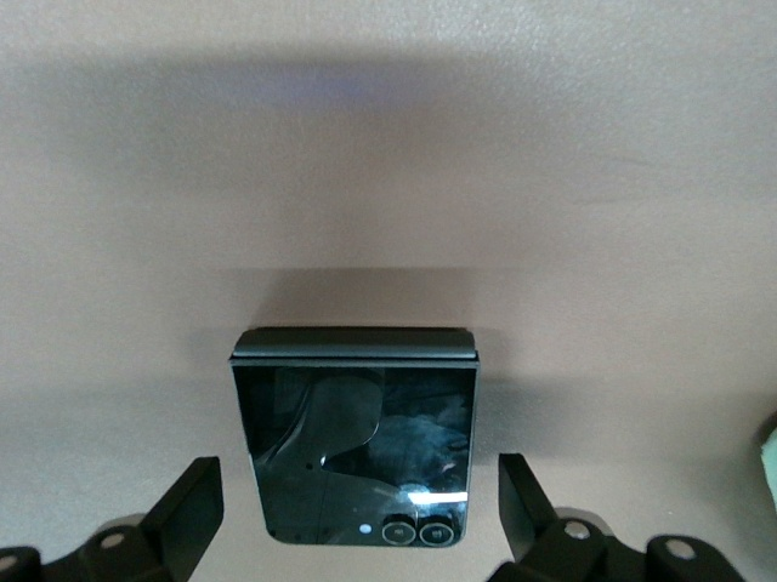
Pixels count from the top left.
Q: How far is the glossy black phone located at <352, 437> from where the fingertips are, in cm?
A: 2.2 cm
